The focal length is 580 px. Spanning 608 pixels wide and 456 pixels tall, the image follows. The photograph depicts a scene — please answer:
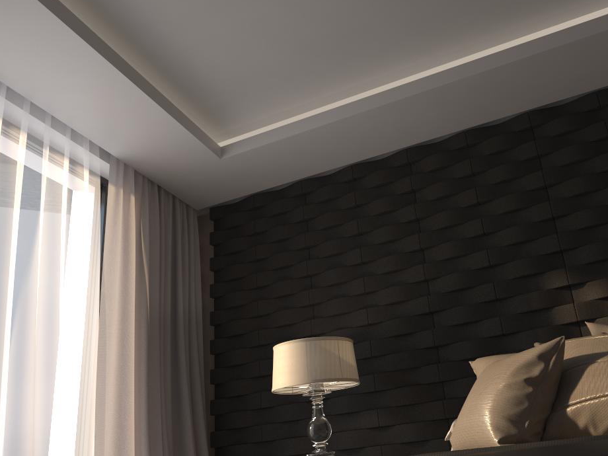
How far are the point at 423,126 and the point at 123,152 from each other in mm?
1843

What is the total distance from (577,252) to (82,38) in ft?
8.82

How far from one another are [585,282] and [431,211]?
39.5 inches

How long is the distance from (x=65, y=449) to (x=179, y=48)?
2.07 meters

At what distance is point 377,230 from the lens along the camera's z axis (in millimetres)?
3712

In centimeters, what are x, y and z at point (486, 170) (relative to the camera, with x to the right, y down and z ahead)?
(112, -35, 346)

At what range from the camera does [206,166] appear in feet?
12.7

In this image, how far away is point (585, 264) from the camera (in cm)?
301

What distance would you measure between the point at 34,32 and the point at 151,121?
32.1 inches

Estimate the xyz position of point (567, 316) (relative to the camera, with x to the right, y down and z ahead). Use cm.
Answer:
(140, 47, 298)

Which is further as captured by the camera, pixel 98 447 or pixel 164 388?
pixel 164 388

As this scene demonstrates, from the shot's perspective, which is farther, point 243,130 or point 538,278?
point 243,130

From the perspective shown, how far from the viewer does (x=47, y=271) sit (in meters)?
3.09

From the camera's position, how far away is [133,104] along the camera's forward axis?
3.18 meters

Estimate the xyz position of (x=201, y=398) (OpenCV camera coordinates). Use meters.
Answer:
(-0.67, 1.12, 3.94)

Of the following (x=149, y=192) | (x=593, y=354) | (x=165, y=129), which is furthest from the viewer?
(x=149, y=192)

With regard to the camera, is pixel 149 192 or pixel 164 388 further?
pixel 149 192

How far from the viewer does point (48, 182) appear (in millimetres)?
3223

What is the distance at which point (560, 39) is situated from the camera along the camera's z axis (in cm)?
285

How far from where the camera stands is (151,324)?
12.1 ft

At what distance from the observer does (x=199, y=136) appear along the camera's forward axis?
358 centimetres

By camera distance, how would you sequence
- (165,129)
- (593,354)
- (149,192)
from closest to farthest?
(593,354) → (165,129) → (149,192)

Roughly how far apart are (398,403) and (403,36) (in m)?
2.05
